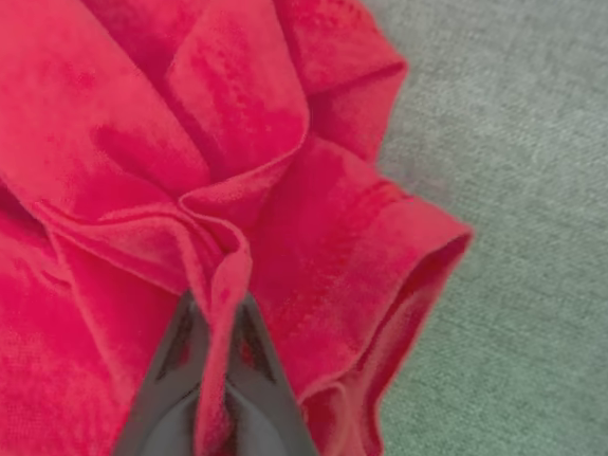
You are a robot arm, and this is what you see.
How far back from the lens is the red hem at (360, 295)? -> About 108 millimeters
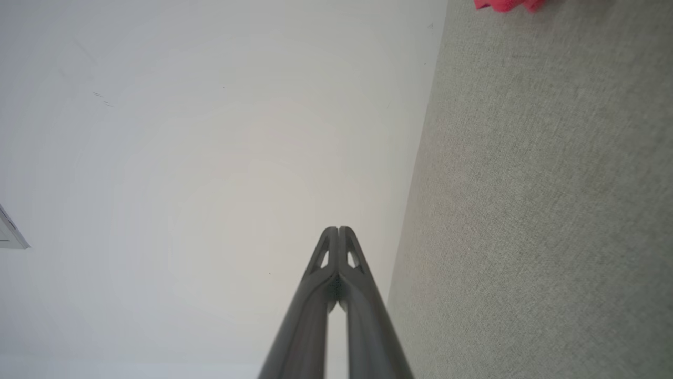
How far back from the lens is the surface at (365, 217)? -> About 626 millimeters
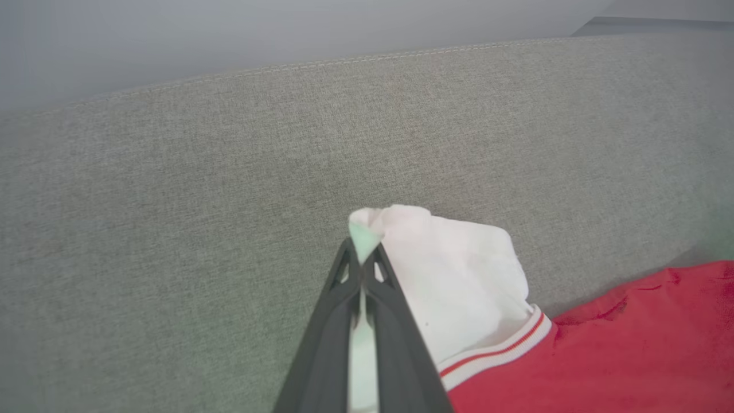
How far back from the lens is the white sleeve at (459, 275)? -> About 153 millimeters
